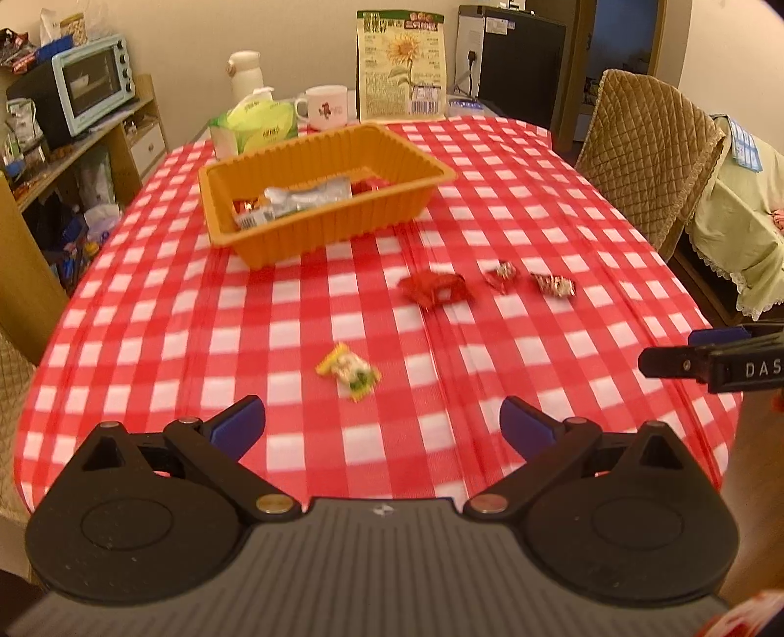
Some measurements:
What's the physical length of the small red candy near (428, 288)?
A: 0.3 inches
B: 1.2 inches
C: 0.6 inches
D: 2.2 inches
D: 2.2 inches
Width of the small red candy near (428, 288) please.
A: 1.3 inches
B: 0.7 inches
A: 1.3 inches
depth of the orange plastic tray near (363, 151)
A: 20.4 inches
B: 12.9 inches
A: 20.4 inches
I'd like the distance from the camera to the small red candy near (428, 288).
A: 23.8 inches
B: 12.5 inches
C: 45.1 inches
B: 12.5 inches
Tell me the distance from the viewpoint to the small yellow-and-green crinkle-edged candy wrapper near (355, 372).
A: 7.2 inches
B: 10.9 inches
B: 10.9 inches
